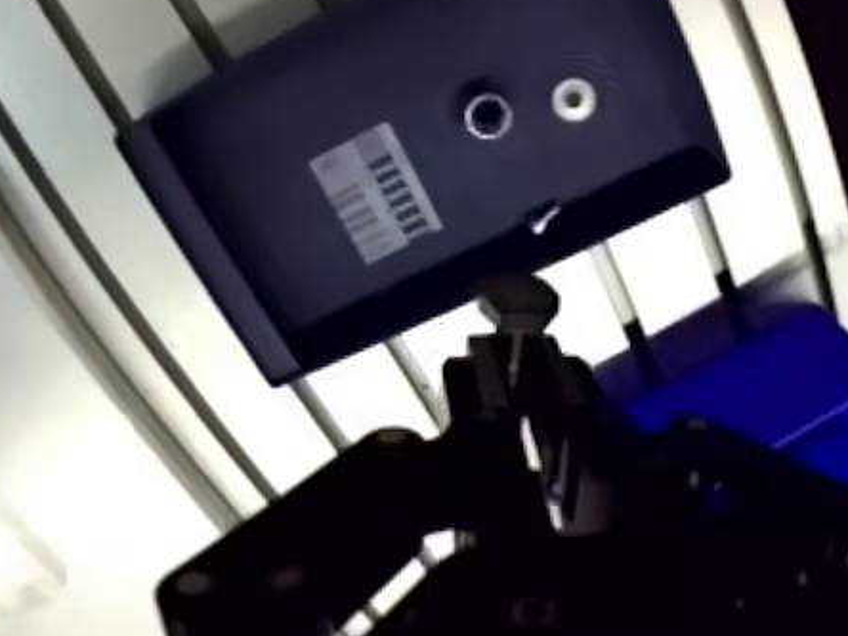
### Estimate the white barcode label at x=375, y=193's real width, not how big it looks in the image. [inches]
1.4 inches

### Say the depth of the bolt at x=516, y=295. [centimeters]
17.0 centimeters

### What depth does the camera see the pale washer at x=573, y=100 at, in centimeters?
27.8 centimeters

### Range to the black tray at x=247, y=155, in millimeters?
289 millimeters

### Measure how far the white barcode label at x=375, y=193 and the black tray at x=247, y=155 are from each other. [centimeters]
5.4 centimeters

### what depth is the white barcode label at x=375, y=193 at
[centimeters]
29.5 centimeters

